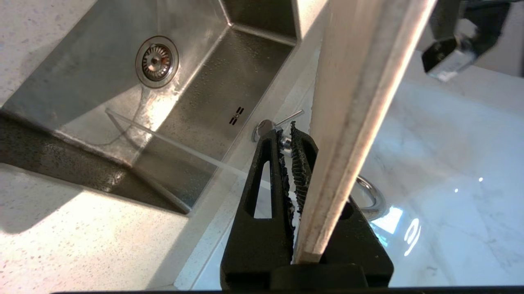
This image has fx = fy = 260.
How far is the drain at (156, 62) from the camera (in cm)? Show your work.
Real size ~ 11.9 cm
Edge pixels: (156, 36), (156, 87)
Apparent size = 87 - 36 = 51 px
Distance from the camera = focal length * real size / apparent size = 260 * 11.9 / 51 = 60.7 cm
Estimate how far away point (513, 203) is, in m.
0.62
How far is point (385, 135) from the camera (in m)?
0.74
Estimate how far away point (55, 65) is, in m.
0.43
